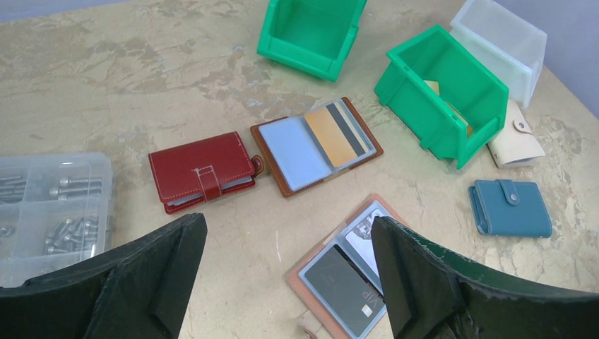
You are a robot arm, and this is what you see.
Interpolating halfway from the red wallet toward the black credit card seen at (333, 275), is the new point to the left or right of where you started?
right

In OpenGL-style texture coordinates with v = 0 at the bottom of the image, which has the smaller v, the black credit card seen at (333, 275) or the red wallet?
the black credit card

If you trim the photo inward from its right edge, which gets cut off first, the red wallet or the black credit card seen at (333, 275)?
the black credit card

